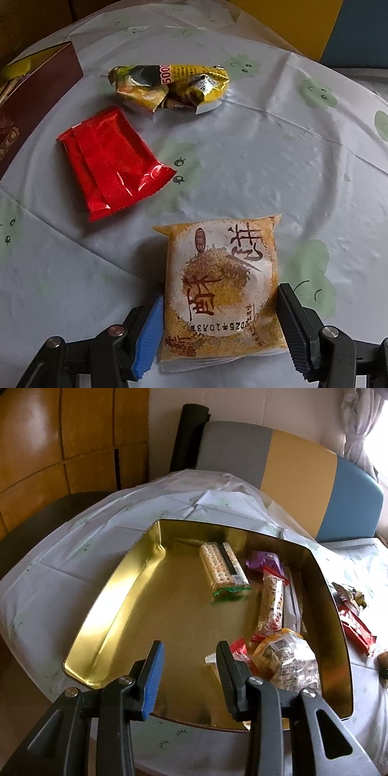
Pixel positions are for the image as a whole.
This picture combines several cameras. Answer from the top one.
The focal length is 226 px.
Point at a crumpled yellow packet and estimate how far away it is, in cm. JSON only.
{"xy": [170, 86], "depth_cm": 16.7}
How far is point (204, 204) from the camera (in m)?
0.14
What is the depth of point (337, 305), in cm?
12.6
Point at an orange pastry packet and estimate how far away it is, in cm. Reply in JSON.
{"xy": [220, 286], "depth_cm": 10.2}
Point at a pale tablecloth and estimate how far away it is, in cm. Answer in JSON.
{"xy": [334, 176], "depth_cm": 16.3}
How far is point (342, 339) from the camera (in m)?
0.07
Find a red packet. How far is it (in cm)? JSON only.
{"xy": [111, 163], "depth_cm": 13.2}
